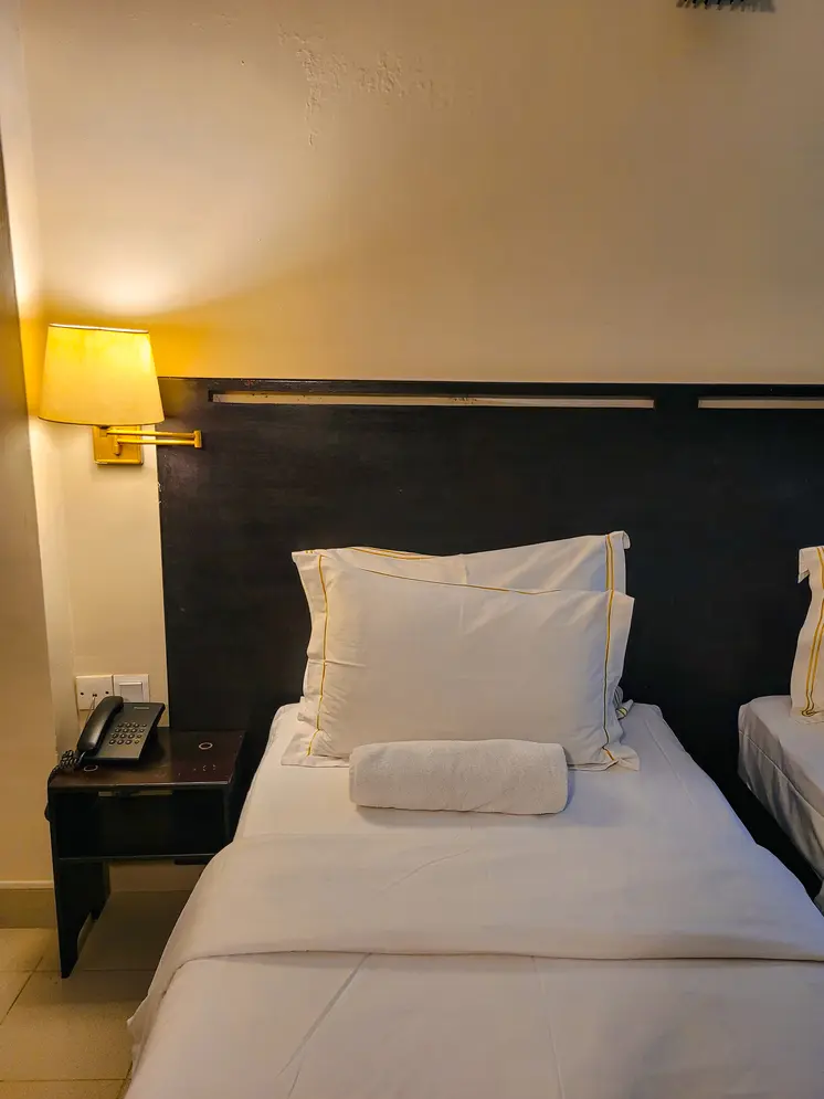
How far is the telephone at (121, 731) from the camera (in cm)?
179.8
